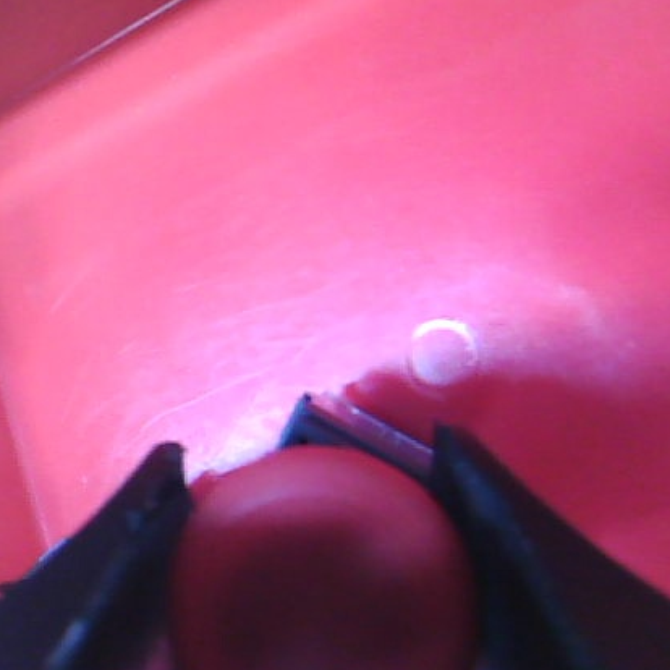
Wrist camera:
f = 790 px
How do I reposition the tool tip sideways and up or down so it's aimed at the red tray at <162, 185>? You point straight at the red tray after moving 3.9 centimeters to the left and 2.3 centimeters up.
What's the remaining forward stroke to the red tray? The axial distance from the jaws to the red tray is 9.7 centimeters.
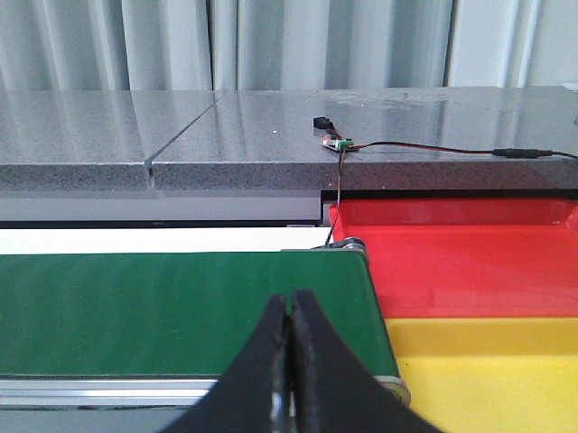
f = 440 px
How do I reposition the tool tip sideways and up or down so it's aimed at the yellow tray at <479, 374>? You point straight at the yellow tray at <479, 374> after moving 14.6 centimeters to the right and 17.6 centimeters down.
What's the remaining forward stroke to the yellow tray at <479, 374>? The axial distance from the jaws to the yellow tray at <479, 374> is 18.5 centimeters.
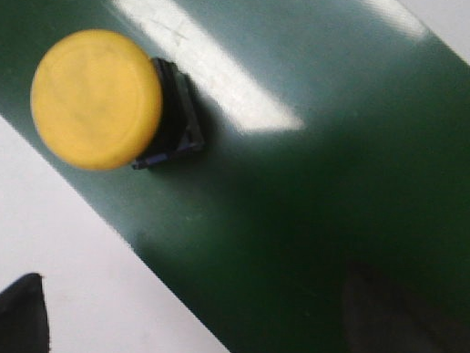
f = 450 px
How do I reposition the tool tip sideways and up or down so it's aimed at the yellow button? You point straight at the yellow button after moving 2.9 centimeters to the left and 4.8 centimeters up.
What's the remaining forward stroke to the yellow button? The axial distance from the jaws to the yellow button is 2.7 centimeters.
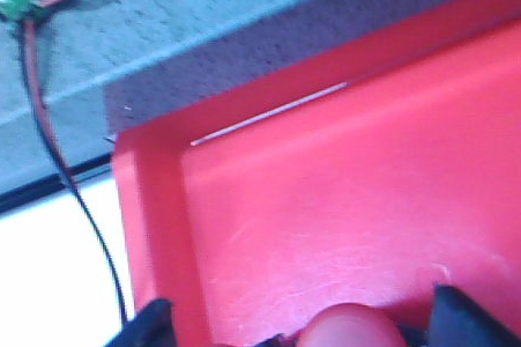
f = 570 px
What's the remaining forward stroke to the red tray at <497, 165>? The axial distance from the jaws to the red tray is 14.5 centimeters.
